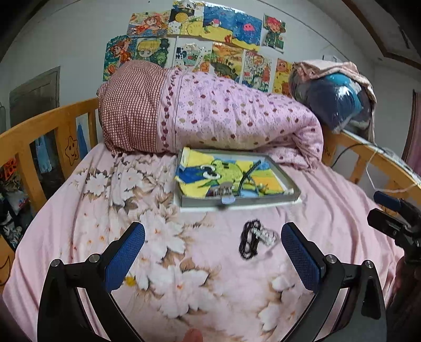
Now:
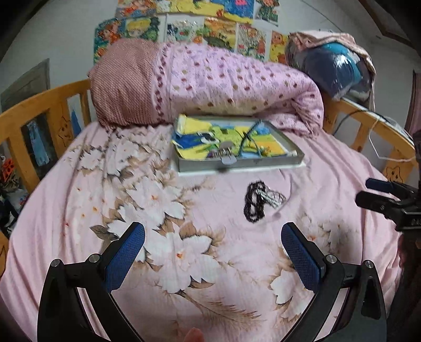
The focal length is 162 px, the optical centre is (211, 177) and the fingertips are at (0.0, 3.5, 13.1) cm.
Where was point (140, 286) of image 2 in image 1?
[143, 310]
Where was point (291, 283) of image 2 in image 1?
[276, 314]
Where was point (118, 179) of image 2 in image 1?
[123, 210]
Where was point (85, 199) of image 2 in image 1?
[91, 225]
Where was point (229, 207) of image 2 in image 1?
[226, 245]
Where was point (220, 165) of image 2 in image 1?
[220, 203]
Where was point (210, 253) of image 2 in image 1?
[206, 286]
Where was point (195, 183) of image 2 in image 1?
[196, 220]
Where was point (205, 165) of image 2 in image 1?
[206, 202]
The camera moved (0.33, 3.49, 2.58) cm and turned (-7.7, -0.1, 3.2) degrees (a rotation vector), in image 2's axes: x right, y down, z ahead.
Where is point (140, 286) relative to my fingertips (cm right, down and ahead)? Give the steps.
In image 1: (143, 310)
Lens distortion: too large to triangulate
Depth by eye ≈ 15.1 cm
Right of the camera ≈ -8.7 cm
Down from the camera ≈ 13.3 cm
From the fingertips = (right, down, depth) - fingertips = (-8.7, 13.3, 15.1) - (0.0, 3.5, 13.1) = (-8.7, 9.8, 2.0) cm
If I closed now, would that point be between the fingertips? no
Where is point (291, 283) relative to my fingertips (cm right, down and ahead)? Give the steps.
In image 1: (276, 314)
Lens distortion: too large to triangulate
Depth by eye ≈ 16.5 cm
Right of the camera ≈ 11.0 cm
Down from the camera ≈ 14.5 cm
From the fingertips = (right, down, depth) - fingertips = (11.0, 14.5, 16.5) - (0.0, 3.5, 13.1) = (11.0, 11.0, 3.4) cm
If I closed now, would that point be between the fingertips? no
